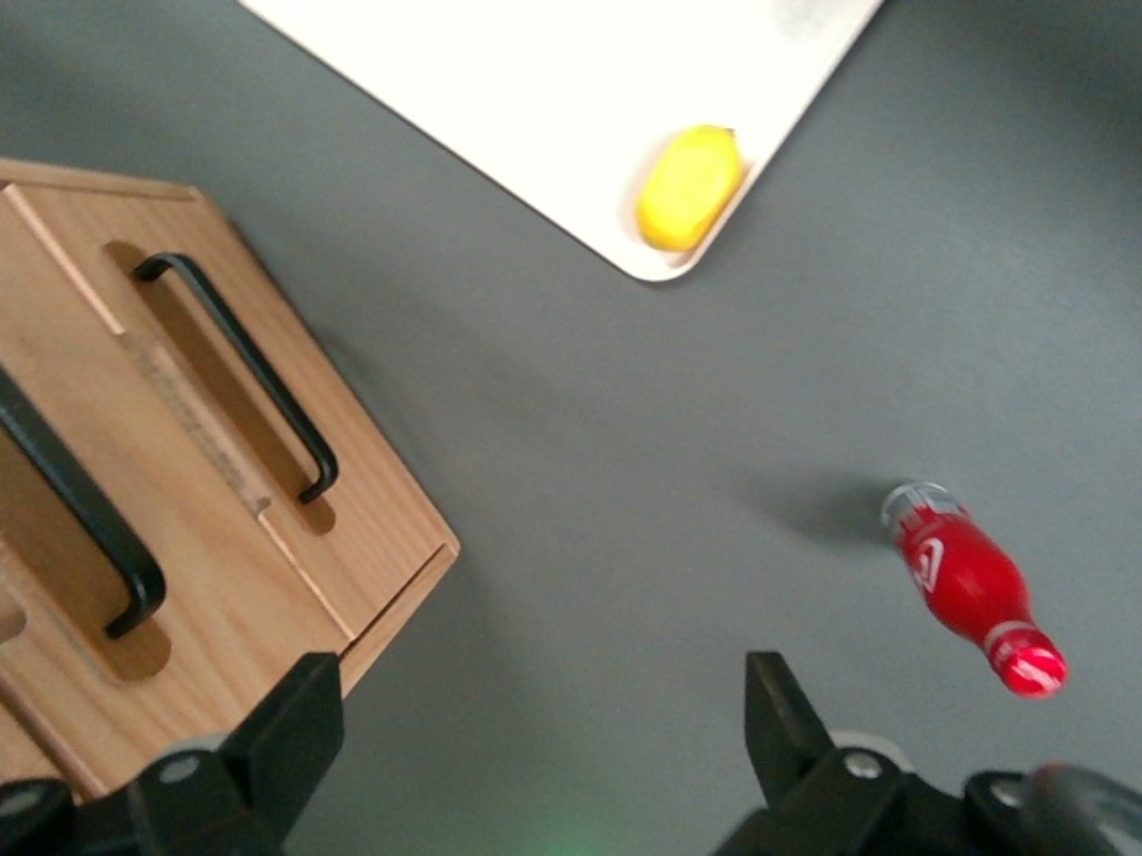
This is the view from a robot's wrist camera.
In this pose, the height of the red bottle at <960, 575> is 193 mm.
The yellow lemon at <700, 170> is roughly 49 mm across.
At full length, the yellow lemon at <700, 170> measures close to 81 mm.
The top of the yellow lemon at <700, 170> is 48 mm above the table.
